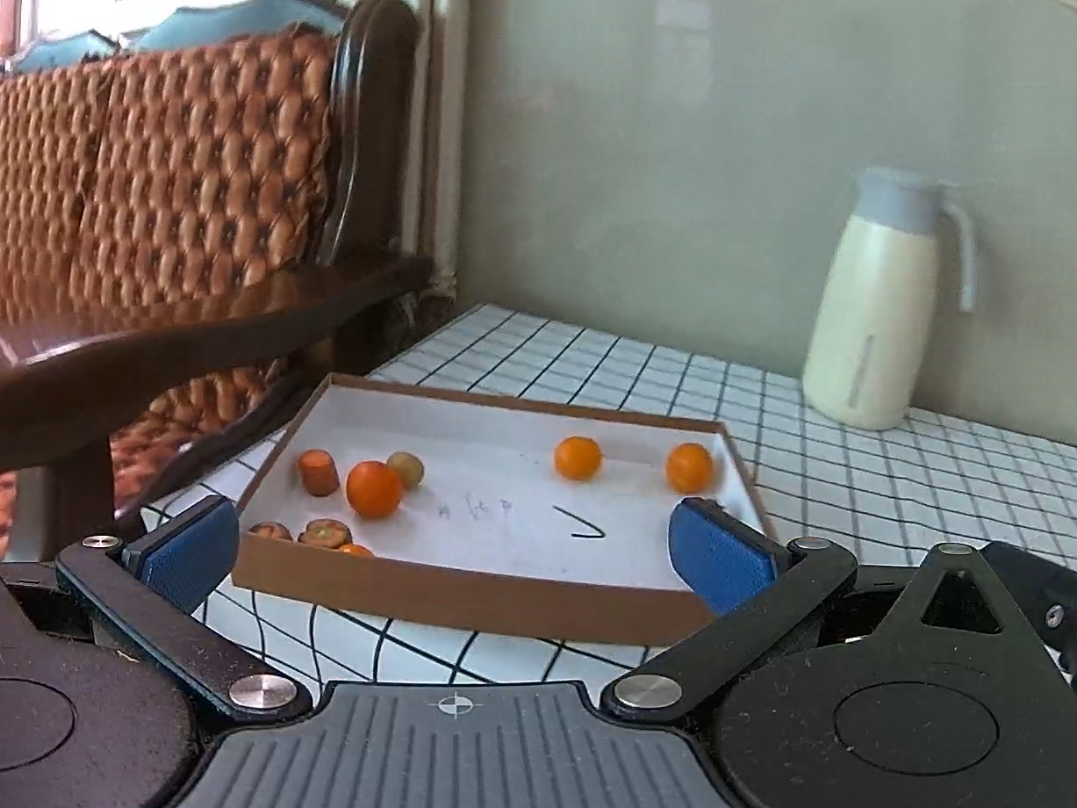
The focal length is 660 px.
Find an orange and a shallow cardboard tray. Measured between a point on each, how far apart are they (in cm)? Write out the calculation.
Orange: pixel (370, 488), depth ~ 43.1 cm
Shallow cardboard tray: pixel (498, 544), depth ~ 42.5 cm
Offset in the image plane ~ 9.3 cm
Depth offset = 43.1 - 42.5 = 0.6 cm
Distance = sqrt(offset in the image plane**2 + depth offset**2) = sqrt(9.3**2 + 0.6**2) = 9.3 cm
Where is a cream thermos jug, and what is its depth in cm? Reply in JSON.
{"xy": [883, 278], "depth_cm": 56.2}
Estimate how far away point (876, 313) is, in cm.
57.0
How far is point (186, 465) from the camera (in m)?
0.623
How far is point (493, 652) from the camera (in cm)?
33.8
